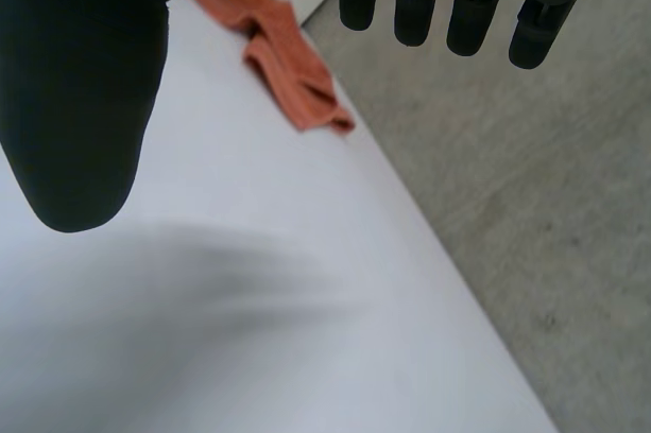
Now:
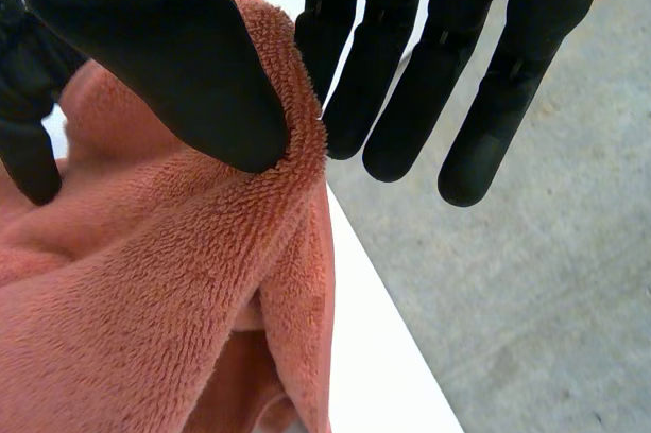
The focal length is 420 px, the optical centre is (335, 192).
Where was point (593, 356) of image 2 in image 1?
[575, 191]
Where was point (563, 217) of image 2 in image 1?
[557, 68]
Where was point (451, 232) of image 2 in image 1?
[447, 93]
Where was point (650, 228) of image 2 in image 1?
[639, 72]
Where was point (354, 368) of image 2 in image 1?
[361, 198]
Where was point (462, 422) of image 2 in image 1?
[453, 260]
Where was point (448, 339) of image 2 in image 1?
[442, 190]
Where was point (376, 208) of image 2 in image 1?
[372, 77]
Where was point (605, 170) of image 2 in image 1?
[602, 19]
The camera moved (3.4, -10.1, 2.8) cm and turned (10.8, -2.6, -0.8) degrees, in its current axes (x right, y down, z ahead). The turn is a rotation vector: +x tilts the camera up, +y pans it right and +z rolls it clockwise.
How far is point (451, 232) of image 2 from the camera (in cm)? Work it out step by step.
Match in image 1: (447, 93)
Lens distortion: small
Without the rotation = (447, 93) rotated by (-10.8, 2.6, 0.8) degrees = (465, 175)
Parallax in y = 175 − 232 = -57 px
Pixels from centre = 175 − 192 = -17 px
Depth = (focal length × move down − pixels from centre × move ahead) / parallax = (420 × (-10.1) − (-17) × 2.8) / (-57) = (-4242 − (-47.6)) / (-57) = -4194.4 / (-57) = 73.6 cm
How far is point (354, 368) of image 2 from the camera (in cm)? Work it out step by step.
Match in image 1: (361, 198)
Lens distortion: small
Without the rotation = (361, 198) rotated by (-10.8, 2.6, 0.8) degrees = (380, 279)
Parallax in y = 279 − 368 = -89 px
Pixels from centre = 279 − 192 = 87 px
Depth = (focal length × move down − pixels from centre × move ahead) / parallax = (420 × (-10.1) − 87 × 2.8) / (-89) = (-4242 − 243.6) / (-89) = -4485.6 / (-89) = 50.4 cm
